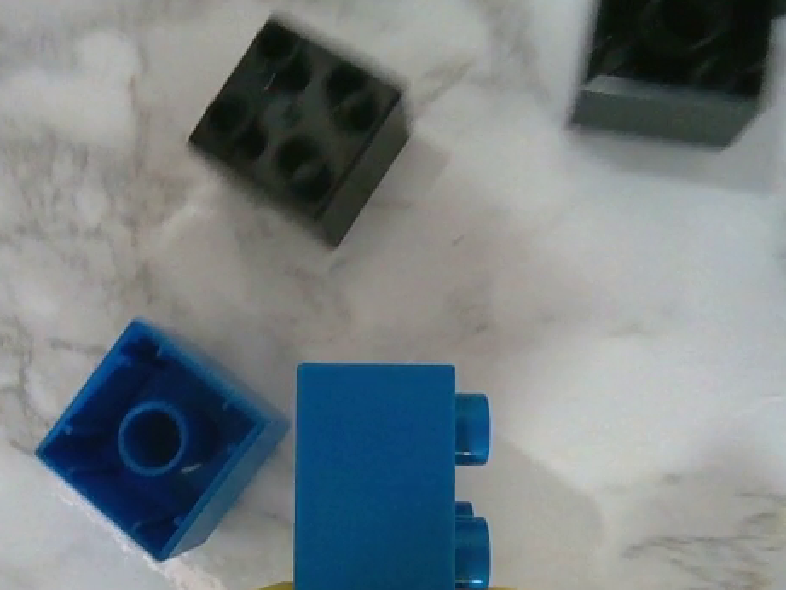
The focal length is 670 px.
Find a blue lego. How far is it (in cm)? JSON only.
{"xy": [389, 546], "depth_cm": 7.9}
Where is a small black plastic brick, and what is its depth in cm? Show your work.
Pixel: (309, 125)
Edges: (233, 77), (382, 176)
Apparent size = sqrt((382 - 233)^2 + (176 - 77)^2) = 179 px
True size ≈ 3.4 cm
Depth = focal length * true size / apparent size = 670 * 3.4 / 179 = 12.7 cm
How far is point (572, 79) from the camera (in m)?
0.14
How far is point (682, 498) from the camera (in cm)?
13.0
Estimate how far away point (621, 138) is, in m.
0.14
